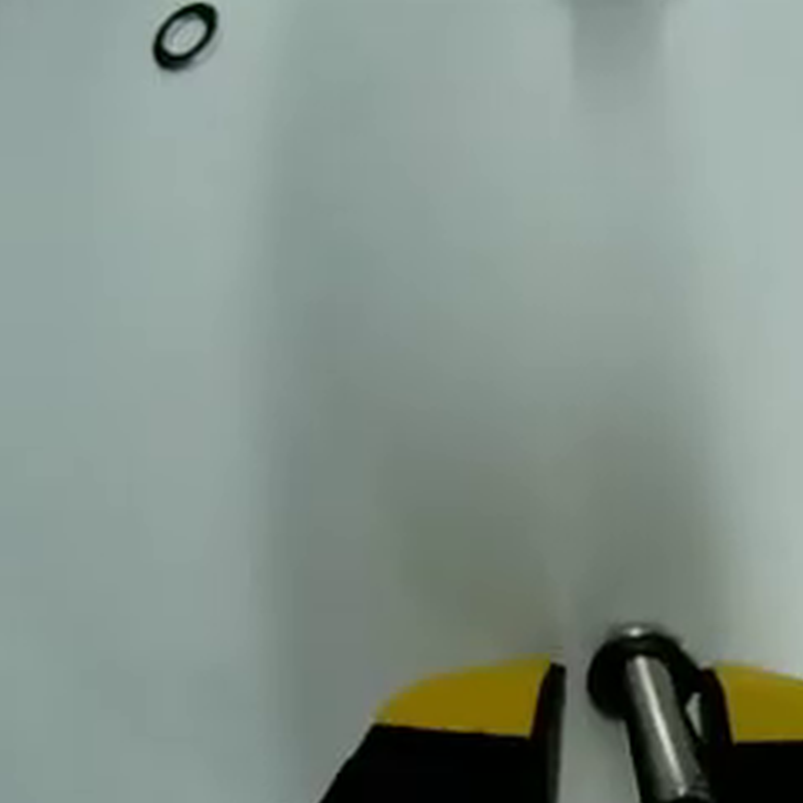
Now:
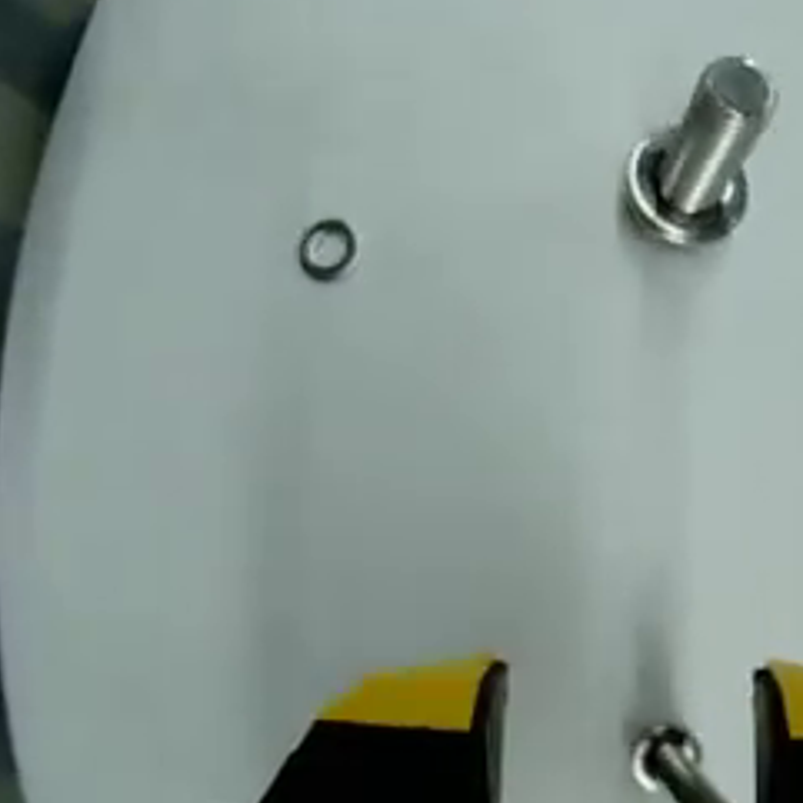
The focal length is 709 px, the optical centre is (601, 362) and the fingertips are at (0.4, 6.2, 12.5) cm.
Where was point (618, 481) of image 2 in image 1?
[557, 270]
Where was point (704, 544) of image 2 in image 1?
[692, 355]
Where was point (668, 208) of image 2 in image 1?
out of view
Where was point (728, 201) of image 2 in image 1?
out of view
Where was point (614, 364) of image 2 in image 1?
[543, 115]
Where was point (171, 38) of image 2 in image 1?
out of view
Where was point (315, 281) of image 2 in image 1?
[172, 72]
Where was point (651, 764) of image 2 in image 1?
[608, 685]
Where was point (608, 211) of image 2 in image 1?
out of view
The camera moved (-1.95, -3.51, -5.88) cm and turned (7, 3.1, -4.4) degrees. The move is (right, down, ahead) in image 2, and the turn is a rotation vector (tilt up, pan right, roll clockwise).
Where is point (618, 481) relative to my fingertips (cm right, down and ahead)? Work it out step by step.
Match in image 1: (557, 270)
Lens distortion: small
Without the rotation = (557, 270) rotated by (-7, -3.1, 4.4) degrees = (523, 352)
Shift in y = 352 - 481 = -129 px
Pixels from centre = 352 - 362 = -10 px
Depth = (focal length * move down - pixels from centre * move ahead) / shift = (709 * (-3.51) - (-10) * (-5.88)) / (-129) = (-2488.59 - 58.8) / (-129) = -2547.39 / (-129) = 19.7 cm
Right of the camera = (x - centre x) * depth / focal length = (618 - 601) * 19.7 / 709 = 0.5 cm
Down from the camera = (y - centre y) * depth / focal length = (481 - 362) * 19.7 / 709 = 3.3 cm
Offset = (right, down, depth) - fingertips = (0.5, 3.3, 19.7) - (0.4, 6.2, 12.5) = (0.1, -2.9, 7.2) cm
Between the fingers? no
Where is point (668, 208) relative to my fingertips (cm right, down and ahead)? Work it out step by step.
Match in image 1: out of view, so can't triangulate
Depth ≈ 19.8 cm
Right of the camera = (x - centre x) * depth / focal length = (668 - 601) * 19.8 / 709 = 1.9 cm
Down from the camera = (y - centre y) * depth / focal length = (208 - 362) * 19.8 / 709 = -4.3 cm
Offset = (right, down, depth) - fingertips = (1.9, -4.3, 19.8) - (0.4, 6.2, 12.5) = (1.5, -10.5, 7.3) cm
Between the fingers? no
